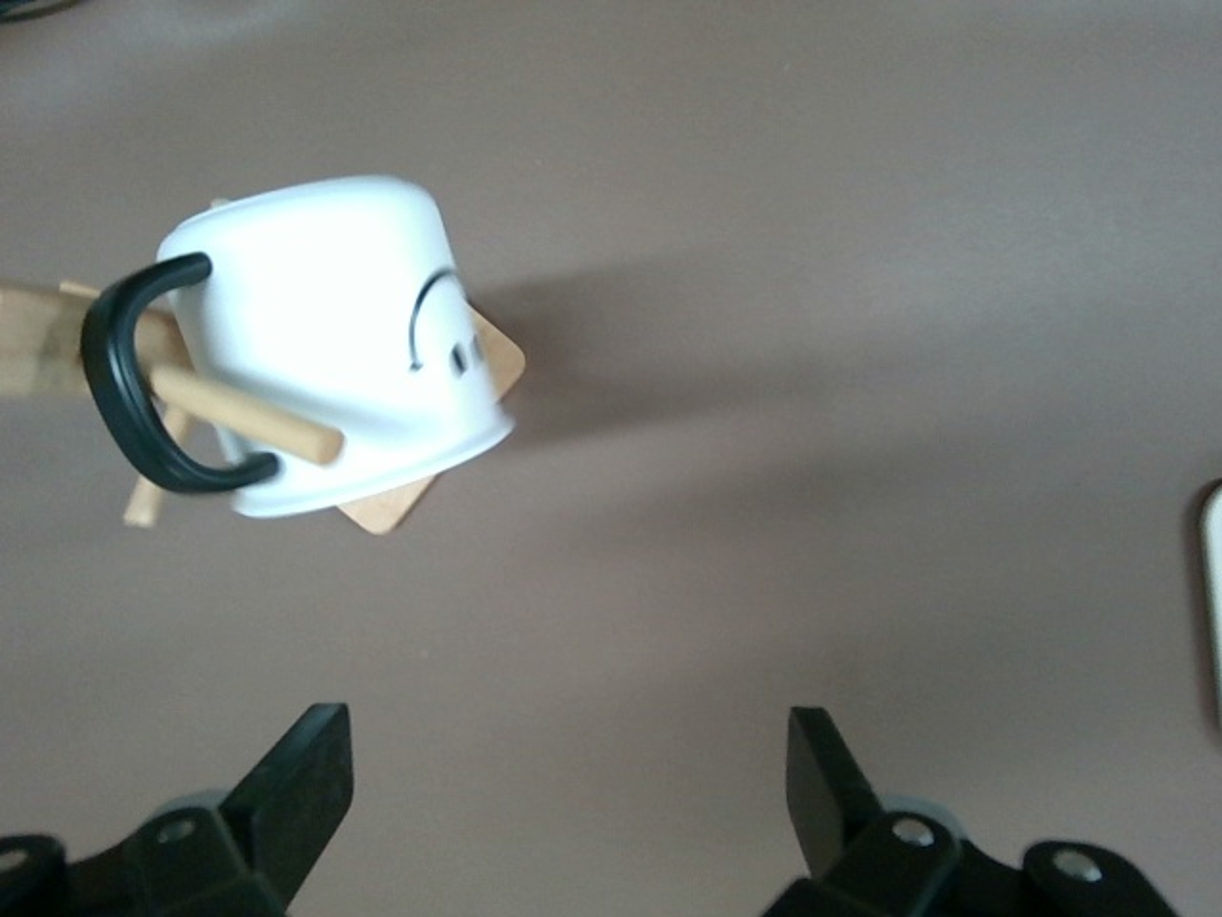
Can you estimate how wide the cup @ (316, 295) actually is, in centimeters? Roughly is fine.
I'd say 10 centimeters.
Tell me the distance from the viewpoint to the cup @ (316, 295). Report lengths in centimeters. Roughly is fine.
I'd say 21 centimeters.
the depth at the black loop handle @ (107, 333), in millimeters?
Looks like 184 millimeters.
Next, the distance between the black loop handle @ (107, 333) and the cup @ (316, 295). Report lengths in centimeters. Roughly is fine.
About 5 centimeters.
